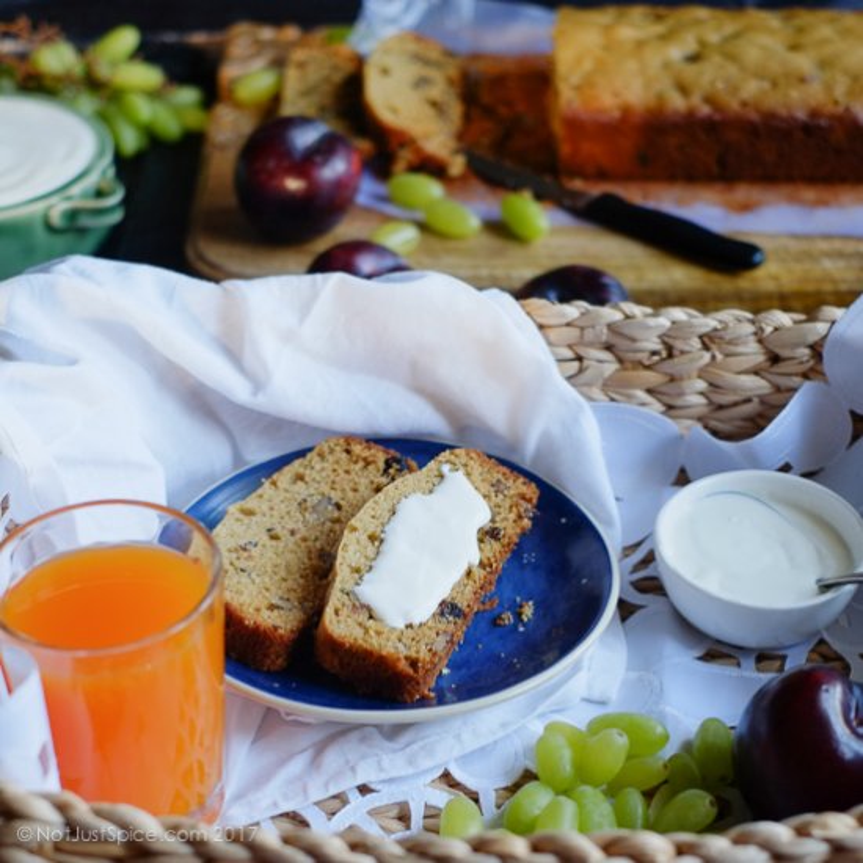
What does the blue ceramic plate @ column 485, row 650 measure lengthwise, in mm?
Somewhere around 164 mm.

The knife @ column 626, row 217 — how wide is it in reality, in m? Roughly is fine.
0.02 m or so.

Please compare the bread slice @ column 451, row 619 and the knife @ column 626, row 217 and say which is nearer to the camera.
The bread slice.

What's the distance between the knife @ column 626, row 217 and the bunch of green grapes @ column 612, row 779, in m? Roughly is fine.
Estimated: 0.49 m.

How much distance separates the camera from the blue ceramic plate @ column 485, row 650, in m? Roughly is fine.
About 0.85 m.

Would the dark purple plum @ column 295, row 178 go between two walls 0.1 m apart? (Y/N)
Y

